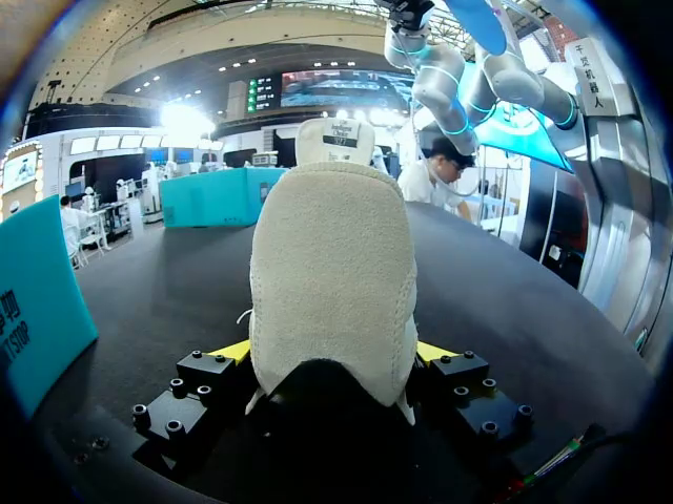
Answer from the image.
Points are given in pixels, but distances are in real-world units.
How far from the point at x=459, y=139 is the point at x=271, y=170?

Around 592 millimeters, point to point.

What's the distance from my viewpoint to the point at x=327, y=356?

The point at x=327, y=356 sits about 67 millimeters away.

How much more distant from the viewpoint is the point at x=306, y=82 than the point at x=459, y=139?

Approximately 4466 millimeters.

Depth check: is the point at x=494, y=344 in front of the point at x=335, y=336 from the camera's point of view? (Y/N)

N

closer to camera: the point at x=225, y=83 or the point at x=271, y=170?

The point at x=271, y=170 is the nearer one.

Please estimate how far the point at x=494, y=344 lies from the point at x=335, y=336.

Straight line: 164 millimeters.

